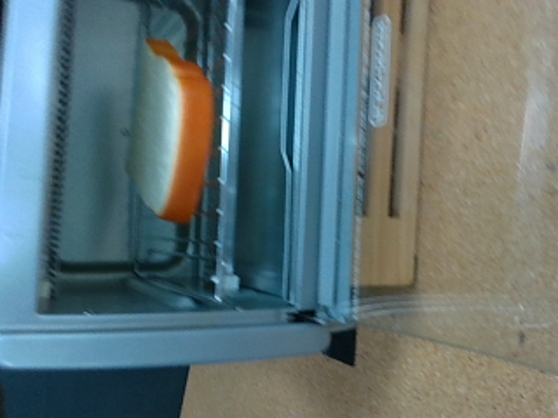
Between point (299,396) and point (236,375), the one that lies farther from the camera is point (236,375).
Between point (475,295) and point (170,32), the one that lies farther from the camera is point (170,32).
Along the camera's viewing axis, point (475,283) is thirty centimetres out.
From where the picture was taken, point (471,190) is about thirty-one centimetres away.
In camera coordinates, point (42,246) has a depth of twenty-seven centimetres.
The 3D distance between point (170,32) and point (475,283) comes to thirty-five centimetres.
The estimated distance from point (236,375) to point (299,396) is fifteen centimetres.
